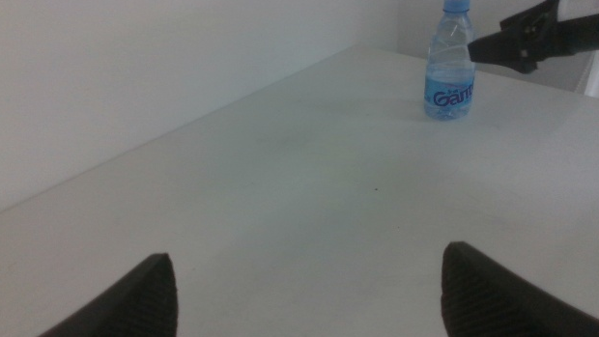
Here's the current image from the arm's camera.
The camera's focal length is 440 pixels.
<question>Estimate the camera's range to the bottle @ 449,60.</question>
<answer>approx. 56.8 centimeters</answer>
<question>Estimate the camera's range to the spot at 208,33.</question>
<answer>approx. 67.0 centimeters</answer>
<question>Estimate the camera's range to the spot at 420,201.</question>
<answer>approx. 48.7 centimeters</answer>
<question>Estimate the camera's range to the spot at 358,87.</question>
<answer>approx. 75.5 centimeters</answer>
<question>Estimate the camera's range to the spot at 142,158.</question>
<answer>approx. 64.4 centimeters</answer>
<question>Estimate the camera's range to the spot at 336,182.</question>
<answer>approx. 53.5 centimeters</answer>
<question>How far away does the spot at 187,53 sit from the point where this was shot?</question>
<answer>approx. 66.0 centimeters</answer>
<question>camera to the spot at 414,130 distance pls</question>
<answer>approx. 61.2 centimeters</answer>
